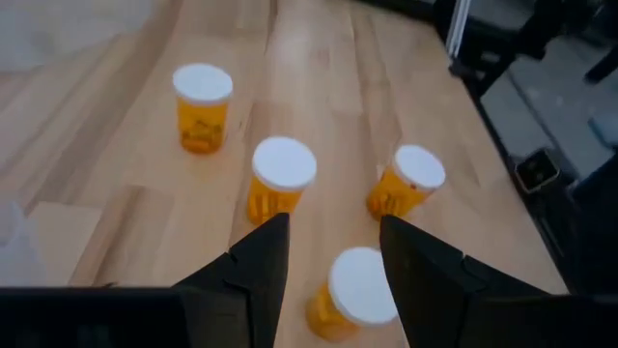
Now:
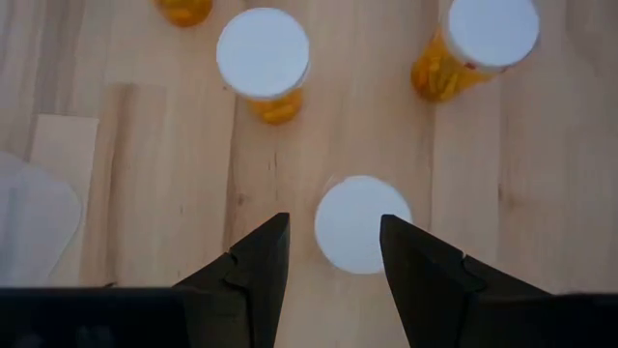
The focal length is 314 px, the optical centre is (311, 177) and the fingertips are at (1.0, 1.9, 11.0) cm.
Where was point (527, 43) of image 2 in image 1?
[441, 178]
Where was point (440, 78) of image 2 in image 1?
[388, 204]
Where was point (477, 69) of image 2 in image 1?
[417, 189]
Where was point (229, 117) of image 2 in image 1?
[229, 218]
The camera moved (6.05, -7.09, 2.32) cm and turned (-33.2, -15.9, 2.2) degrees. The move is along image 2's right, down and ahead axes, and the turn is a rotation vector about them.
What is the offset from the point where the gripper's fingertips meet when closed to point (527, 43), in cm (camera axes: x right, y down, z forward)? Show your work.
Same point in image 1: (441, 178)
Lens distortion: small
With the camera's turn undone = (441, 178) rotated by (33.2, 15.9, -2.2) degrees = (605, -62)
Shift in y = -62 - 43 = -105 px
Pixels from centre = -62 - 177 = -239 px
Depth = (focal length · move down - pixels from centre · move ahead) / shift = (314 · (-7.09) - (-239) · 2.32) / (-105) = (-2226.26 - (-554.48)) / (-105) = -1671.78 / (-105) = 15.9 cm
Right of the camera ≈ 11.1 cm
Down from the camera ≈ -6.9 cm
From the fingertips = (right, down, depth) - fingertips = (11.1, -6.9, 15.9) - (1.0, 1.9, 11.0) = (10.1, -8.8, 4.9) cm
Would closing now pinch that exact spot? no
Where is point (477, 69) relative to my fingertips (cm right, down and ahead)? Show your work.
Same point in image 1: (417, 189)
Lens distortion: small
With the camera's turn undone = (417, 189) rotated by (33.2, 15.9, -2.2) degrees = (559, -38)
Shift in y = -38 - 69 = -107 px
Pixels from centre = -38 - 177 = -215 px
Depth = (focal length · move down - pixels from centre · move ahead) / shift = (314 · (-7.09) - (-215) · 2.32) / (-107) = (-2226.26 - (-498.8)) / (-107) = -1727.46 / (-107) = 16.1 cm
Right of the camera = (x - centre x) · depth / focal length = (477 - 311) · 16.1 / 314 = 8.5 cm
Down from the camera = (y - centre y) · depth / focal length = (69 - 177) · 16.1 / 314 = -5.5 cm
From the fingertips = (right, down, depth) - fingertips = (8.5, -5.5, 16.1) - (1.0, 1.9, 11.0) = (7.5, -7.4, 5.1) cm
Would closing now pinch that exact spot? no
